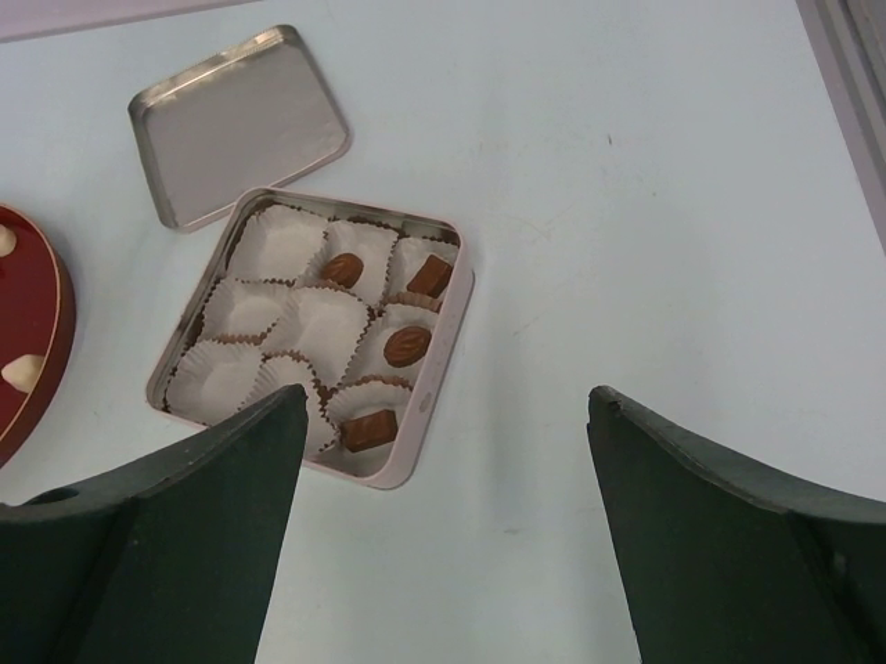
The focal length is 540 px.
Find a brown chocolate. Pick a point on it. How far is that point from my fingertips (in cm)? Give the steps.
Where the fingertips would meet: at (444, 397), depth ≈ 14.9 cm
Brown chocolate: at (429, 282), depth ≈ 38.9 cm
Forward = object depth − fingertip depth = 38.9 − 14.9 = 24.0 cm
Right of the fingertips ≈ -1.3 cm
Down from the fingertips ≈ -5.5 cm
Distance = √(forward² + right² + down²) = √(24.0² + (-1.3)² + (-5.5)²) = 24.7 cm
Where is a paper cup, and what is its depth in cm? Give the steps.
Location: (211, 386)
Edges: (198, 422), (225, 343)
Apparent size = √((225 − 198)² + (422 − 343)²) = 83 px
Physical size ≈ 6.0 cm
Distance from the camera = focal length × physical size ÷ apparent size = 540 × 6.0 ÷ 83 = 39.0 cm
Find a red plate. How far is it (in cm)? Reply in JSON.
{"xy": [38, 317], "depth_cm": 46.0}
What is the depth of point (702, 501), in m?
0.08
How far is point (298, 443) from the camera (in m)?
0.14
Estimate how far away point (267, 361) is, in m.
0.38
